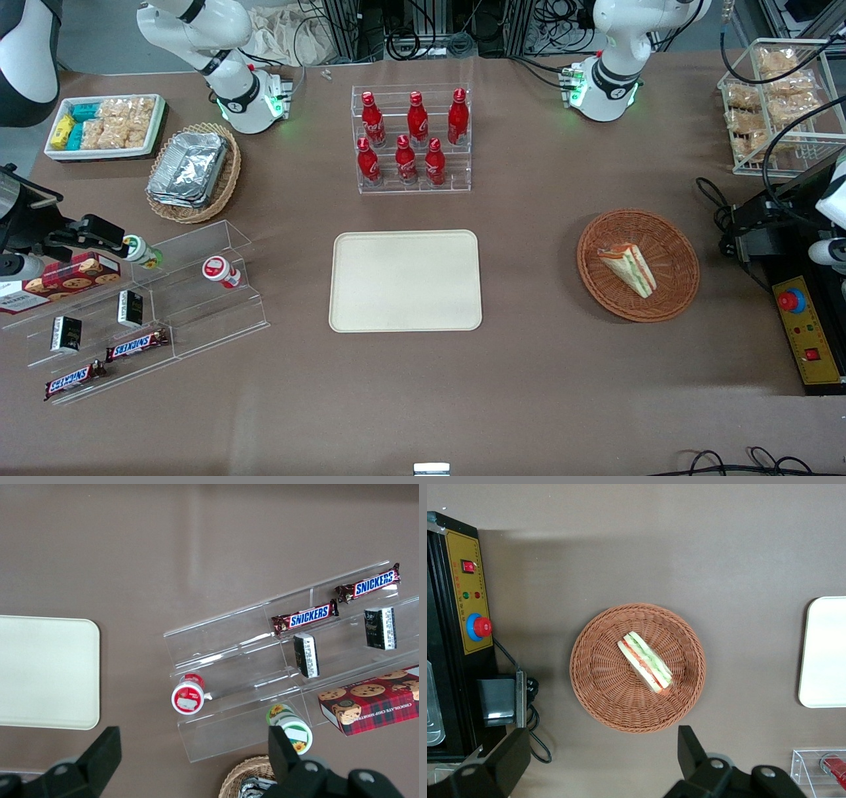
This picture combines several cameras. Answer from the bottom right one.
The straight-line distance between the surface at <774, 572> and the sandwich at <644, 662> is 35.0cm.
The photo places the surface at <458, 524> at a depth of 47.3cm.
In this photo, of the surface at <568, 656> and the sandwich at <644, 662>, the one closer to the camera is the sandwich at <644, 662>.
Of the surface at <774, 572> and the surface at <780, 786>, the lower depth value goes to the surface at <780, 786>.
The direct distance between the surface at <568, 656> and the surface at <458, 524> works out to 33.1cm.
